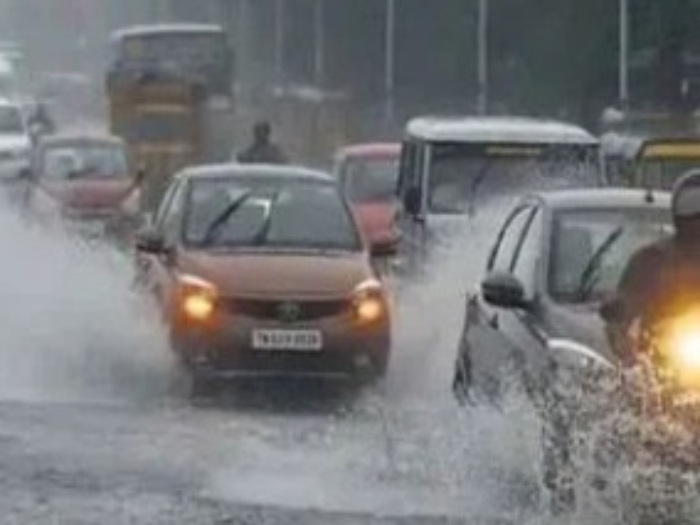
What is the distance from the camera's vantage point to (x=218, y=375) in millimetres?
24982

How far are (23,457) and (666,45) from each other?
51.3m

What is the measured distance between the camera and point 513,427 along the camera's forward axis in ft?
59.6

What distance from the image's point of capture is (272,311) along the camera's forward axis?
2495cm

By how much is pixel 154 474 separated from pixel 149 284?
295 inches

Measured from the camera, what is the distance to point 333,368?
25.0m

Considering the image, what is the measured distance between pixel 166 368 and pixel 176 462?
596 cm

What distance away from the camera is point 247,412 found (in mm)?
24248

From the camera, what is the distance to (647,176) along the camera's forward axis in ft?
107

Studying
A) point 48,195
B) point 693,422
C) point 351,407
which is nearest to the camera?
point 693,422

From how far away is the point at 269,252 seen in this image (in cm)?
2591

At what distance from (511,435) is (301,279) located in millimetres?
7193

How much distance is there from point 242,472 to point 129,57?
54.1m

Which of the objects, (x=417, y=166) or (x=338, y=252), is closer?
(x=338, y=252)

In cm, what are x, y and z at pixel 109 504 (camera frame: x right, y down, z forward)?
(-115, 116, 1815)

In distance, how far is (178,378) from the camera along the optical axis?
25540 mm

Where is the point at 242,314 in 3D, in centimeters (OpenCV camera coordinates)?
(-70, 34, 2492)

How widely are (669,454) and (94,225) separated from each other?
96.3 feet

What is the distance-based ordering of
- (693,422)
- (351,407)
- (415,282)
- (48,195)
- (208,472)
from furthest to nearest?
(48,195) > (415,282) > (351,407) > (208,472) > (693,422)

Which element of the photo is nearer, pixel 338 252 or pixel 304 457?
pixel 304 457

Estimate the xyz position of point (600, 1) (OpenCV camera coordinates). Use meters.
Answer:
(5.05, -5.27, 76.35)

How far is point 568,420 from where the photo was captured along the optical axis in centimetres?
1652
